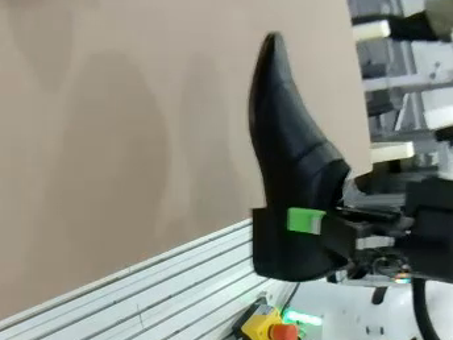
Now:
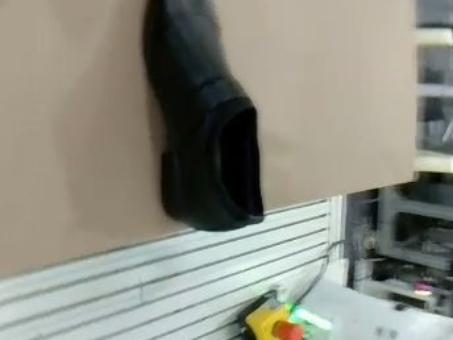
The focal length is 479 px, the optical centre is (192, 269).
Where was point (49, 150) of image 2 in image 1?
[42, 197]
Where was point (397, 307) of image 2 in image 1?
[379, 293]
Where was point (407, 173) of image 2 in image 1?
[366, 166]
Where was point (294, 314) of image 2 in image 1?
[285, 316]
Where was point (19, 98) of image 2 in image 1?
[8, 152]
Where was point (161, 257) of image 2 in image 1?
[153, 284]
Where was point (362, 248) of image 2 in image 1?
hidden
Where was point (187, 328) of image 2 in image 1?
out of view
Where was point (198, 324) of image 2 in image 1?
out of view
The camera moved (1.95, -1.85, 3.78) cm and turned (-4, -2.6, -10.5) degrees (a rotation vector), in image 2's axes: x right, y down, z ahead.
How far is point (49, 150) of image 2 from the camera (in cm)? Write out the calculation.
Same point in image 1: (42, 197)
Lens distortion: too large to triangulate
Depth by eye ≈ 39.1 cm
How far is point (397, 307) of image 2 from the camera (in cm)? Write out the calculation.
Same point in image 1: (379, 293)
Lens distortion: too large to triangulate
Depth by eye ≈ 82.4 cm
